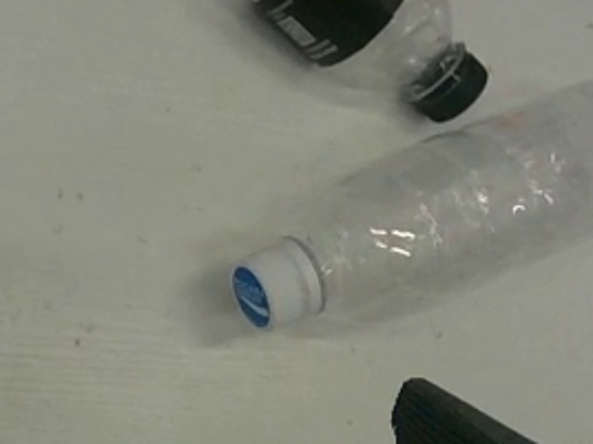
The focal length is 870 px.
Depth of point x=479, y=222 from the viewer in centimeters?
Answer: ~35.4 cm
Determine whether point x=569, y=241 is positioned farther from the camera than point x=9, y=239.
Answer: yep
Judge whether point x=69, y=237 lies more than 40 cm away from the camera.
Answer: nope
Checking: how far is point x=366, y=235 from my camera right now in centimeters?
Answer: ~33.2 cm
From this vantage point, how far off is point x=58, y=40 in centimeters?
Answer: ~34.8 cm
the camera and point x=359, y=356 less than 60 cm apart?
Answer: yep
